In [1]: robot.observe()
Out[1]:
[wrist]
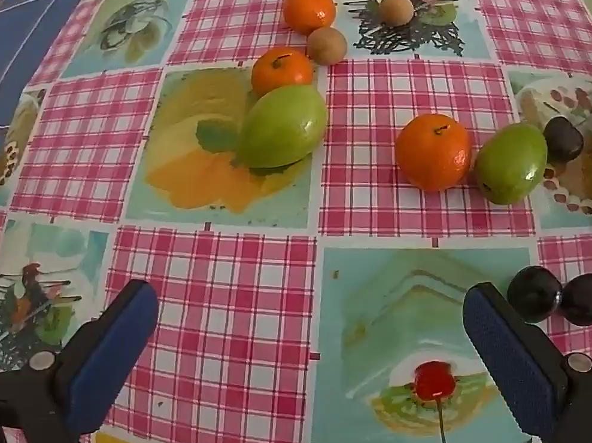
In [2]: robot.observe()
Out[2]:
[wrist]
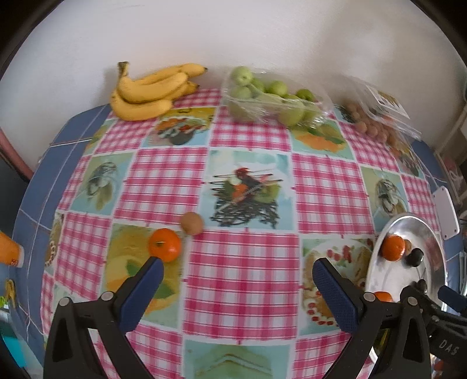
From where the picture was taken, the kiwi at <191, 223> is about 18.8 cm away.
